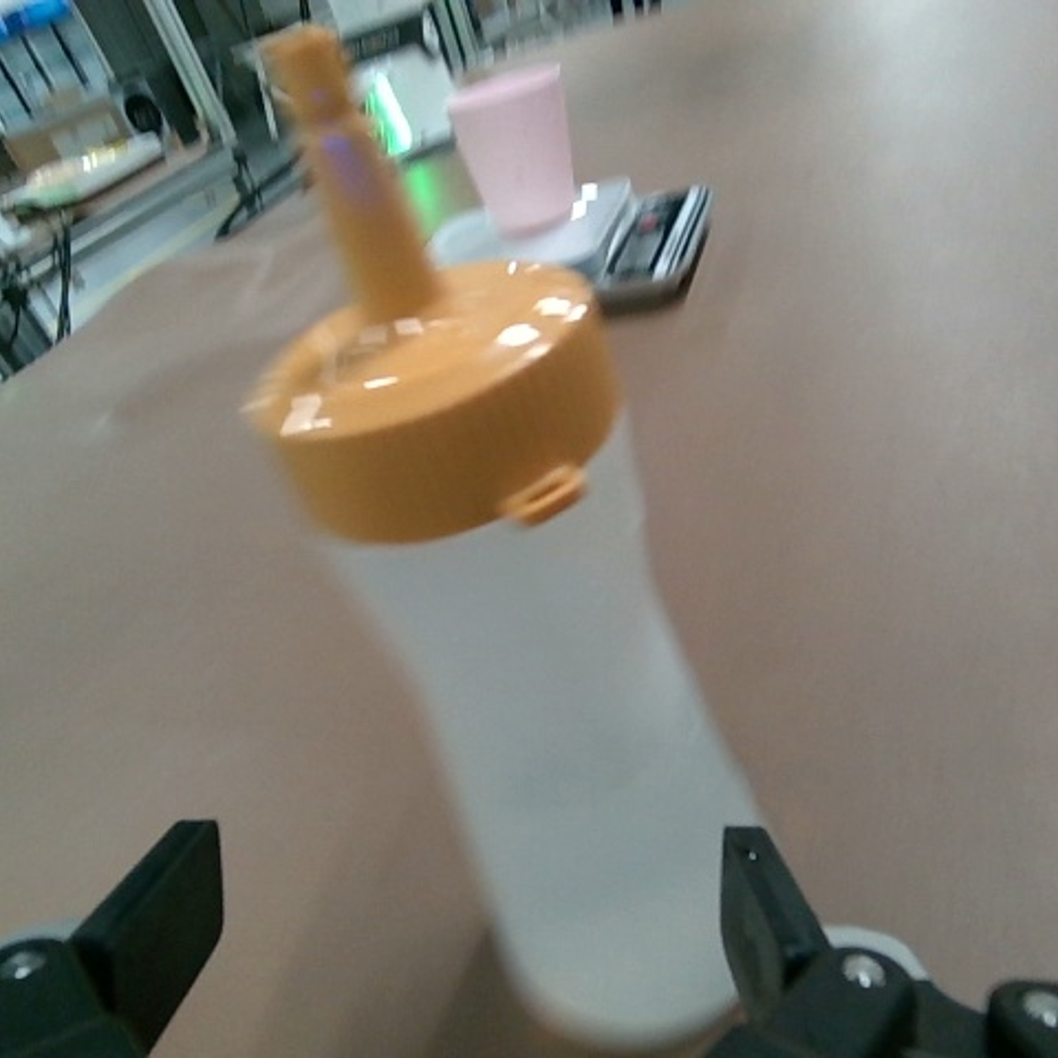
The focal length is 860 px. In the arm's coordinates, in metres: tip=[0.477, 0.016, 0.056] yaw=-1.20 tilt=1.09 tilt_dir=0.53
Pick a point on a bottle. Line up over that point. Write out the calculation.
Bottle: pixel (532, 730)
Going straight down, the gripper lands at: (565, 990)
Offset right in the image ≈ 0.013 m (as if seen from straight overhead; perspective puts the point's pixel left of the landing spot)
Offset up in the image ≈ 0.020 m
Image right, in the arm's axes = (cos(yaw), sin(yaw)) = (cos(-1.20), sin(-1.20)) = (0.362, -0.932)
Image up, in the arm's axes = (-sin(yaw), cos(yaw)) = (0.932, 0.362)
Move = offset right · image right + offset up · image up = 0.013 · (0.362, -0.932) + 0.020 · (0.932, 0.362) = (0.023, -0.005) m
New position = tip + move = (0.477, 0.016) + (0.023, -0.005) = (0.500, 0.011) m
Length of the move = √(0.023² + (-0.005)²) = 0.024 m
Lined up before the move (within 0.02 m)? 0.024 ≥ 0.02, so no
